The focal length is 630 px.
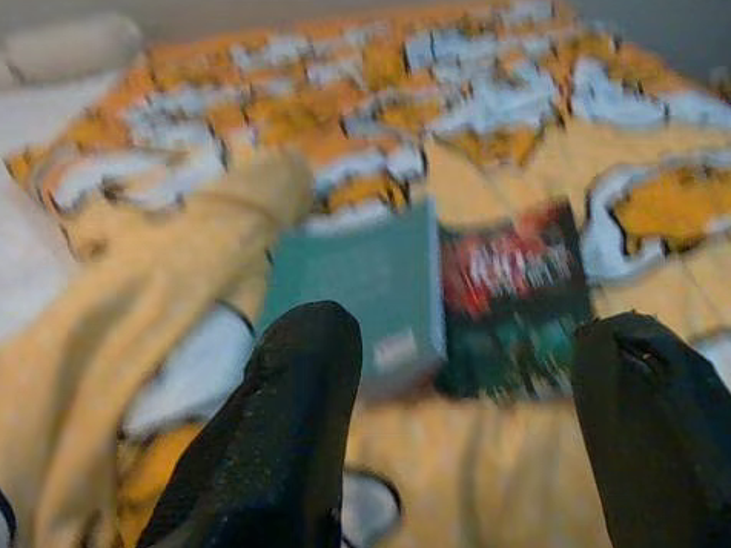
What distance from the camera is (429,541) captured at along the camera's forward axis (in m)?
0.36

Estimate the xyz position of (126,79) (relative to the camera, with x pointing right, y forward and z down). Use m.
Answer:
(-0.451, 1.233, -0.369)

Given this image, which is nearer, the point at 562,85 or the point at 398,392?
the point at 398,392

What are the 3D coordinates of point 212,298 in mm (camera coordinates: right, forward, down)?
(-109, 459, 18)

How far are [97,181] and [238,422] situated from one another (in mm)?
658

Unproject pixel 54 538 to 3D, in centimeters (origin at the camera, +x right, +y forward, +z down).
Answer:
(-18.1, 37.5, 15.4)

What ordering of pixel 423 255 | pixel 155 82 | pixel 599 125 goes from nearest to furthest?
pixel 423 255 < pixel 599 125 < pixel 155 82

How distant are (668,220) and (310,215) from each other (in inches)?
12.34

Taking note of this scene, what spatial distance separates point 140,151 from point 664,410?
74.3 centimetres

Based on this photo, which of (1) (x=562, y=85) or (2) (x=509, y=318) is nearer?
(2) (x=509, y=318)

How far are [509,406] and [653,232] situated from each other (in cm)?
19.9

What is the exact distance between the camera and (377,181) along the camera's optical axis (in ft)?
2.07

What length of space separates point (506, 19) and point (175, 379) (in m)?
1.01

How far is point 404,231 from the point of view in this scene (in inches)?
19.55

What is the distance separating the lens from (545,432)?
36.8 cm

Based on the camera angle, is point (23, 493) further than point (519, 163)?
No

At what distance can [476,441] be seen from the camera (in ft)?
1.21

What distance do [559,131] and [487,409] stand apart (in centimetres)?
39.9

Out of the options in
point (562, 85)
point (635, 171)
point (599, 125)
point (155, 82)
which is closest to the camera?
point (635, 171)

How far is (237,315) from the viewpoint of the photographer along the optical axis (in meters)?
0.46

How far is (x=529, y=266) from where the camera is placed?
18.30 inches

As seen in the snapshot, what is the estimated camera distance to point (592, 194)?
53.5 cm

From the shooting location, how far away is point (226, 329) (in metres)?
0.45
